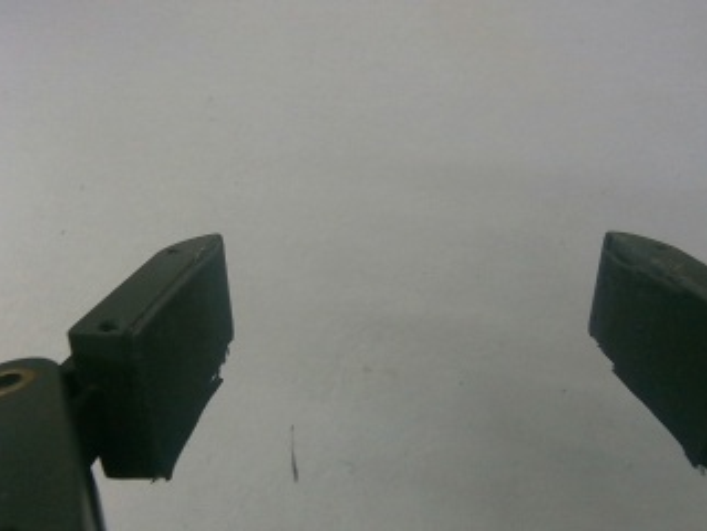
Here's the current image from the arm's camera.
How far into the scene is the surface at (657, 220), counting from the camera?
approximately 155 mm
How far away from the viewer does the surface at (425, 509) sit?
approximately 123 mm
What's farther from the viewpoint: the surface at (564, 45) or the surface at (401, 423)?
the surface at (564, 45)
From the camera's viewpoint, is the surface at (299, 60) closer in than the surface at (458, 175)? Answer yes or no.
no
What is the depth value of the surface at (224, 136)?
approximately 206 mm
